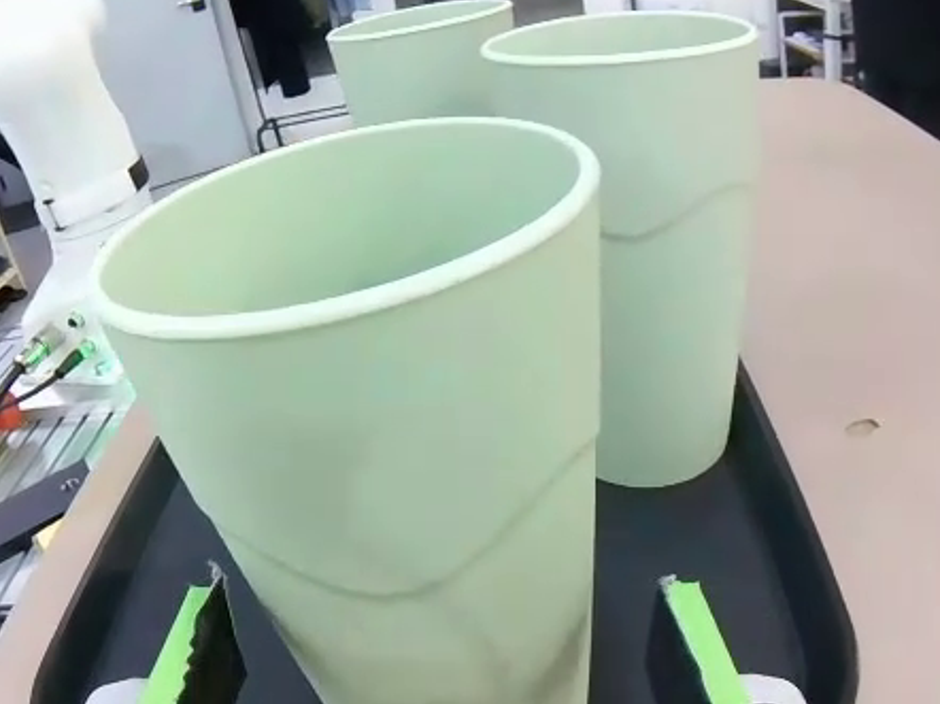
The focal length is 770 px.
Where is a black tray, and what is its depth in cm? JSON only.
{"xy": [734, 528], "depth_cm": 25.0}
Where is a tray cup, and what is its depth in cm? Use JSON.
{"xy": [351, 324], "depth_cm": 8.8}
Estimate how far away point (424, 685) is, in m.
0.137
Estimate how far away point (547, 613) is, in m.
0.138
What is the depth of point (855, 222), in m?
0.432
